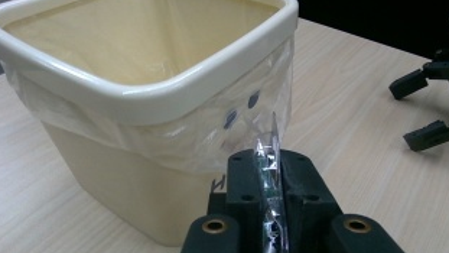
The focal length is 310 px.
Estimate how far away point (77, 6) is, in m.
0.235
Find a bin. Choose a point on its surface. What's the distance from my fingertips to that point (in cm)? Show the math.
Where the fingertips would meet: pixel (269, 177), depth ≈ 11.4 cm
Bin: pixel (147, 64), depth ≈ 31.2 cm
Ahead = object depth - fingertip depth = 31.2 - 11.4 = 19.8 cm
Right of the fingertips ≈ -10.4 cm
Down from the fingertips ≈ -9.9 cm
Distance = √(ahead² + right² + down²) = √(19.8² + (-10.4)² + (-9.9)²) = 24.5 cm
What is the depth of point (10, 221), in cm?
25.6
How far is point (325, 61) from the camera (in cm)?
46.4
